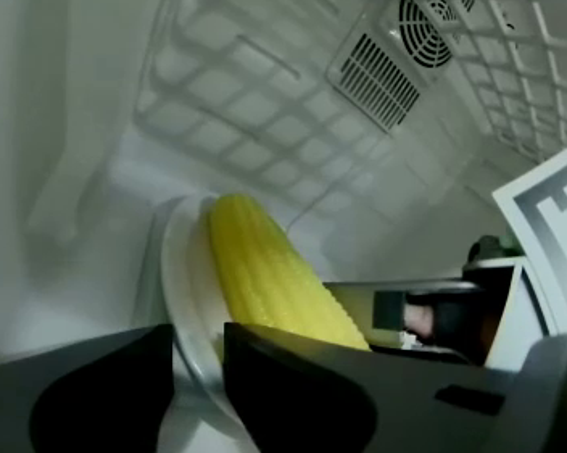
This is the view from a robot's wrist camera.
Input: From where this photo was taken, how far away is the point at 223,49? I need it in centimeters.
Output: 14.7 cm
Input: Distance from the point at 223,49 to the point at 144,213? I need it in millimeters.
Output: 134 mm
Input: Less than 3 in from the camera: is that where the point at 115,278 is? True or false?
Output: False
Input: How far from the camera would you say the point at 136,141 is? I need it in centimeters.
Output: 16.1 cm
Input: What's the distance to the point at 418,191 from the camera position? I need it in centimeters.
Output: 29.9 cm
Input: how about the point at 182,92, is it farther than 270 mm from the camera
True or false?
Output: False
